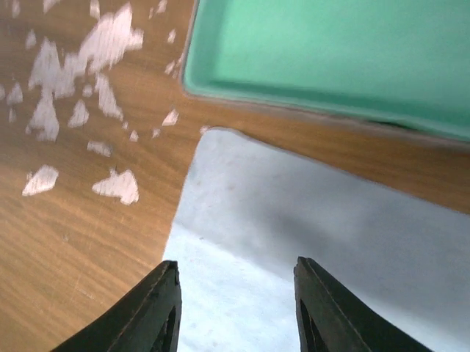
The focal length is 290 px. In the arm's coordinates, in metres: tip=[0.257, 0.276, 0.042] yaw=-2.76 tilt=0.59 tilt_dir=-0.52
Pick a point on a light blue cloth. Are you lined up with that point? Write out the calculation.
Light blue cloth: at (261, 205)
Where the gripper would land: (269, 248)
Error right in the picture: about -0.004 m
Error up in the picture: about 0.020 m
Picture right, in the arm's axes = (cos(yaw), sin(yaw)) = (cos(-2.76), sin(-2.76)) = (-0.928, -0.372)
Picture up, in the arm's axes = (-sin(yaw), cos(yaw)) = (0.372, -0.928)
Move = error right * picture right + error up * picture up = -0.004 * (-0.928, -0.372) + 0.020 * (0.372, -0.928) = (0.011, -0.017) m
New position = tip + move = (0.257, 0.276) + (0.011, -0.017) = (0.268, 0.259) m
Length of the move = sqrt(0.011^2 + (-0.017)^2) = 0.02025 m
Lined up (within 0.02 m)? 0.02025 >= 0.02, so no
